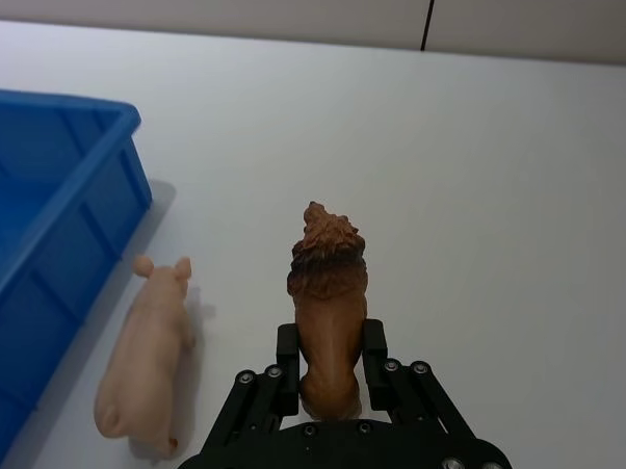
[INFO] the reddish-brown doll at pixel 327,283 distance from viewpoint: 15.9 cm
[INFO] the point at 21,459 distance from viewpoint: 19.3 cm
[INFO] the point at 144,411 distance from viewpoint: 16.2 cm
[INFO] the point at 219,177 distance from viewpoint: 32.2 cm
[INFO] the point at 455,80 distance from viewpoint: 40.6 cm
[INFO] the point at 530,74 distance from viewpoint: 41.3 cm
